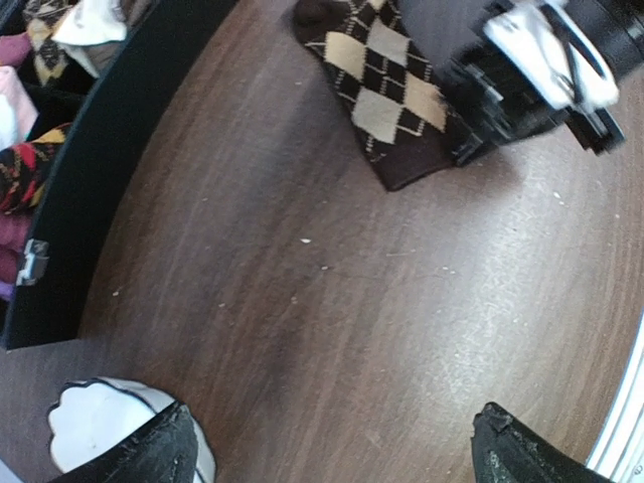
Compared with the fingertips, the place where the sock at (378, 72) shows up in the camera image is higher.
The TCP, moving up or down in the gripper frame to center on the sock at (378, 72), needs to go 11.4 centimetres up.
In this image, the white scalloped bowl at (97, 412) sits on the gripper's left.
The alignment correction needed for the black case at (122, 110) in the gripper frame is 14.5 centimetres left and 9.7 centimetres up.
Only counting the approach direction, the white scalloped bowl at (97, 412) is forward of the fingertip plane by 6.4 centimetres.
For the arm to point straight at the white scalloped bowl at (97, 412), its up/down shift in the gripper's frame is 10.6 centimetres down.
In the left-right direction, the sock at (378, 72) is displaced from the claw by 3.2 centimetres right.
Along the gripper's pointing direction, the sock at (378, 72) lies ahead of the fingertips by 19.8 centimetres.
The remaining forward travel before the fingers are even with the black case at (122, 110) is 14.7 centimetres.
